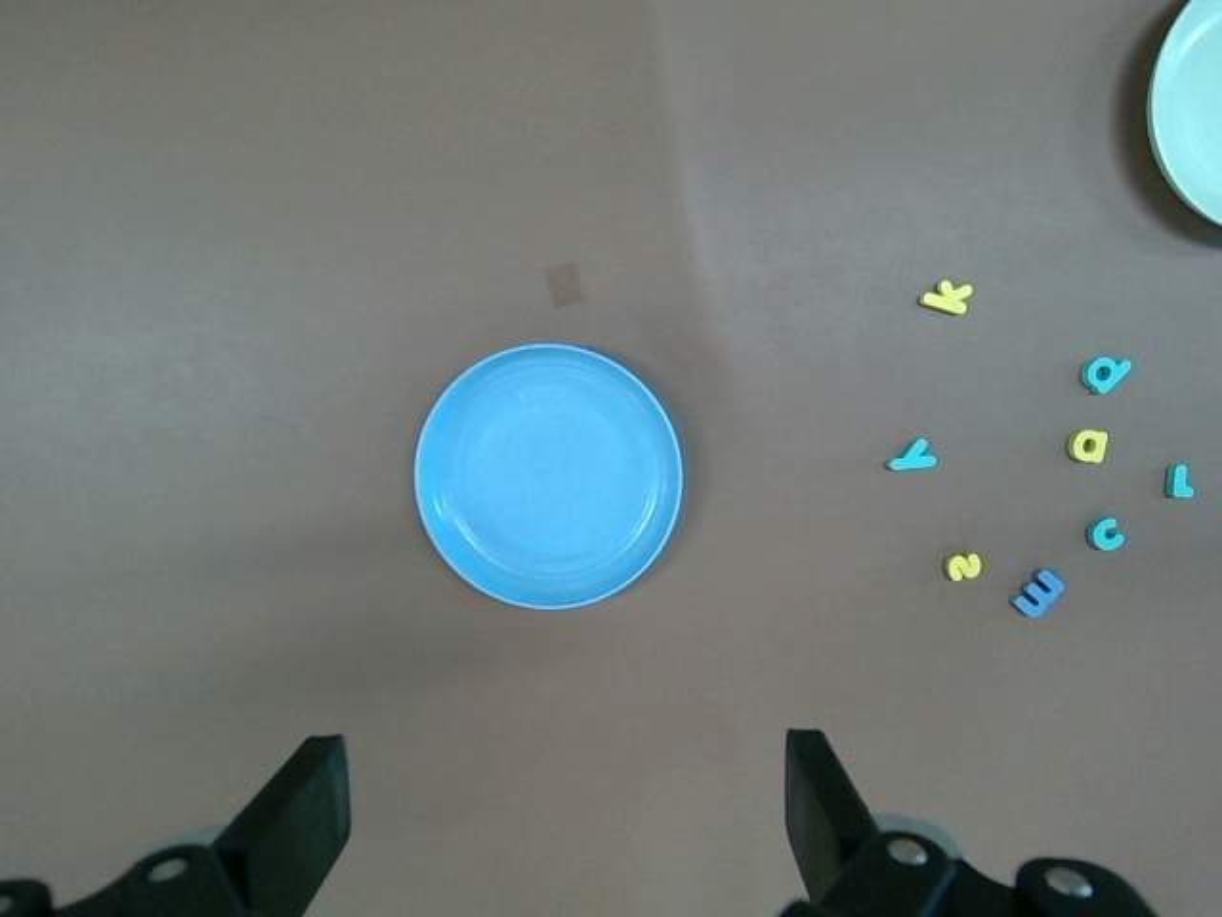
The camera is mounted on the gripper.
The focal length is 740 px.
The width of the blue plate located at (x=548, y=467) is 198 millimetres.
